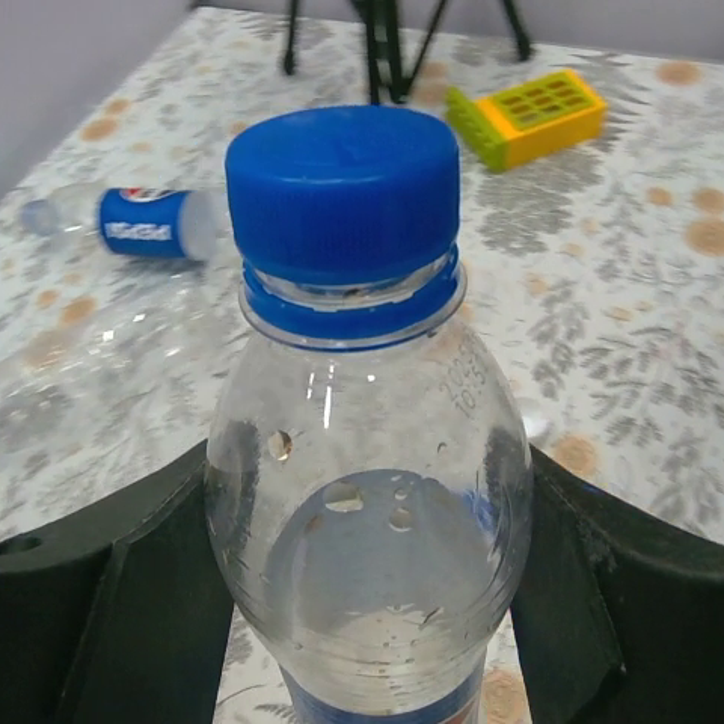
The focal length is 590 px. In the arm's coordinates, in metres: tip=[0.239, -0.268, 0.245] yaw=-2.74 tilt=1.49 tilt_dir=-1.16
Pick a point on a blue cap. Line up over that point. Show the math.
Blue cap: at (346, 192)
Spot straight below the gripper: (373, 439)
Error right in the picture ≈ 0.010 m, after correcting for the viewing angle (in raw pixels, the point is left of the landing spot)
Error up in the picture ≈ -0.018 m, after correcting for the viewing angle (in raw pixels, the point is above the landing spot)
Picture right, in the arm's axes = (cos(yaw), sin(yaw)) = (cos(-2.74), sin(-2.74)) = (-0.920, -0.391)
Picture up, in the arm's axes = (-sin(yaw), cos(yaw)) = (0.391, -0.920)
Move = error right · picture right + error up · picture up = 0.010 · (-0.920, -0.391) + (-0.018) · (0.391, -0.920) = (-0.016, 0.013) m
New position = tip + move = (0.239, -0.268) + (-0.016, 0.013) = (0.223, -0.255) m
Distance to move = √((-0.016)² + 0.013²) = 0.021 m
Lined up before moving (within 0.02 m)? 0.021 ≥ 0.02, so no
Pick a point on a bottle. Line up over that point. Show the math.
Bottle: at (141, 222)
Spot straight below the gripper: (373, 439)
Error right in the picture ≈ -0.207 m
Error up in the picture ≈ 0.287 m
Picture right, in the arm's axes = (cos(yaw), sin(yaw)) = (cos(-2.74), sin(-2.74)) = (-0.920, -0.391)
Picture up, in the arm's axes = (-sin(yaw), cos(yaw)) = (0.391, -0.920)
Move = error right · picture right + error up · picture up = -0.207 · (-0.920, -0.391) + 0.287 · (0.391, -0.920) = (0.303, -0.183) m
New position = tip + move = (0.239, -0.268) + (0.303, -0.183) = (0.542, -0.451) m
Distance to move = √(0.303² + (-0.183)²) = 0.354 m
Lined up before moving (within 0.02 m)? 0.354 ≥ 0.02, so no
